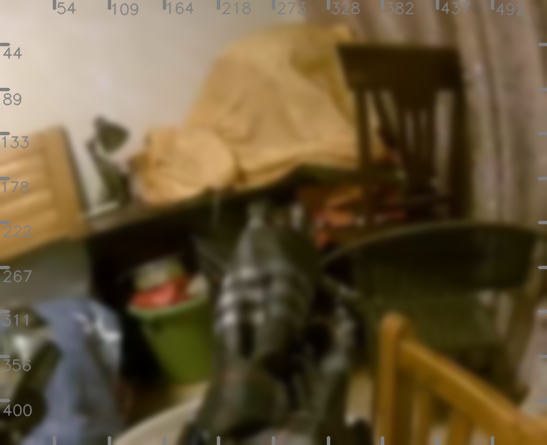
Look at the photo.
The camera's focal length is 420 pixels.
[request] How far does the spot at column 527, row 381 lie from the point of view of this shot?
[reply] 94.4 cm
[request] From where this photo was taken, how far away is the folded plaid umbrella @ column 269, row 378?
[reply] 11.0 cm
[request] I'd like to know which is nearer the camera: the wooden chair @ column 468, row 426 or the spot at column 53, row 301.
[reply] the wooden chair @ column 468, row 426
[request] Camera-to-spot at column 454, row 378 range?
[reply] 34.6 cm
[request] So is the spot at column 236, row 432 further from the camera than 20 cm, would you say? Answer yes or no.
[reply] no
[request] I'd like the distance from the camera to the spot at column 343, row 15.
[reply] 161.7 cm
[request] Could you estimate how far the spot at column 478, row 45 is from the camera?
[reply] 92.6 cm
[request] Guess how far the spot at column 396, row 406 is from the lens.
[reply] 43.4 cm
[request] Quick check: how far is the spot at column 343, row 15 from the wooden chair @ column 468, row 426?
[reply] 168.0 cm
